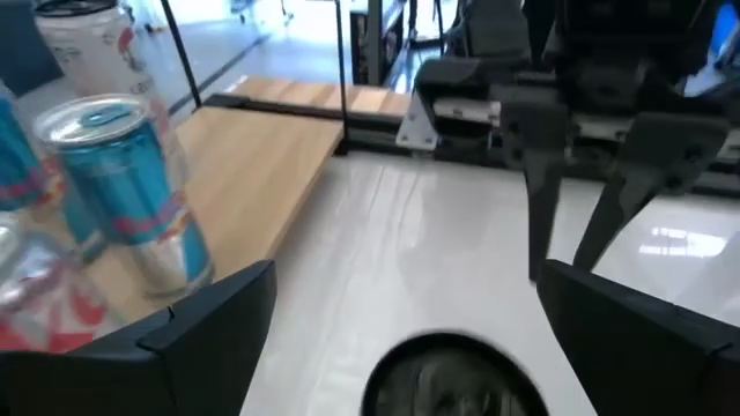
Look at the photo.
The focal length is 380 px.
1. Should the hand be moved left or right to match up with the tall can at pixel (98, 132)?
Left.
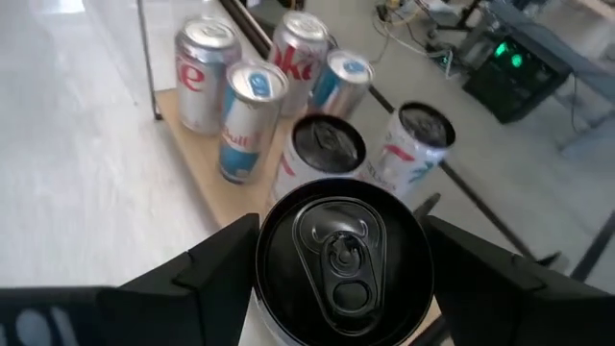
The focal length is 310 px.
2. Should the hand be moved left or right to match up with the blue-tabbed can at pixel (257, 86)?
Left.
